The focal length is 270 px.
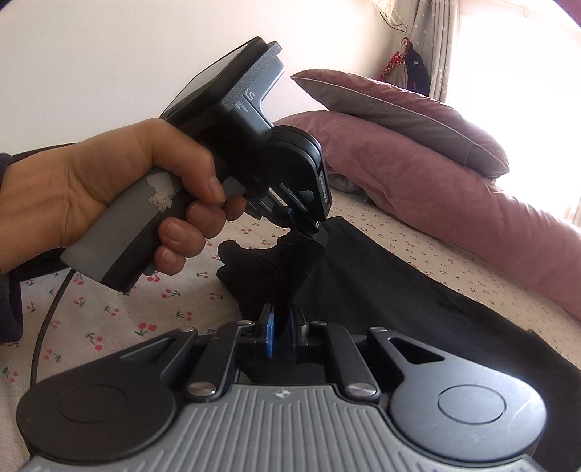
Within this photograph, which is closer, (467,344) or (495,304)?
(467,344)

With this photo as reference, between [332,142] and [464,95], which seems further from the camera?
[464,95]

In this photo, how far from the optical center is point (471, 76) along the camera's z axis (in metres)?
1.50

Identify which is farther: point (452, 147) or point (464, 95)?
point (464, 95)

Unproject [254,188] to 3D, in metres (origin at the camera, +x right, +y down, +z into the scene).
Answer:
(-0.021, -0.043, 0.191)

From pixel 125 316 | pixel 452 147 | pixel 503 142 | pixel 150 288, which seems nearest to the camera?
pixel 125 316

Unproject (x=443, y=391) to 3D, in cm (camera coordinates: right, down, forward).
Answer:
(3.9, 3.5, 5.1)

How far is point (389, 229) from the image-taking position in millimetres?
476

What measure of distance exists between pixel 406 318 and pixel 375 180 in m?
0.41

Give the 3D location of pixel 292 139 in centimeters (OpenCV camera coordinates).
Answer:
(0.5, -6.4, 15.0)

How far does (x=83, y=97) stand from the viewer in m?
0.73

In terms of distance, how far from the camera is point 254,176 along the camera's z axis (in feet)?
0.59

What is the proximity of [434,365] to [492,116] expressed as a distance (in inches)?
98.31

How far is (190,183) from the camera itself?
0.14 metres

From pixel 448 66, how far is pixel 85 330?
2.58 m

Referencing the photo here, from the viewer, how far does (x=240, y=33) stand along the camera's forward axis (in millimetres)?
1033

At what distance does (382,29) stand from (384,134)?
206.8 cm

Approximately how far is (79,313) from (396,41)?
2.86 metres

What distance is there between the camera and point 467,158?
498 millimetres

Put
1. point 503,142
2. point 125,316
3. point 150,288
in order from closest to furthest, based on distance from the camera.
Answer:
1. point 125,316
2. point 150,288
3. point 503,142

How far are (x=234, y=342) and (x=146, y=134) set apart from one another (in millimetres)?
121

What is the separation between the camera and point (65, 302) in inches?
6.34

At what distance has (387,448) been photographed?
37mm
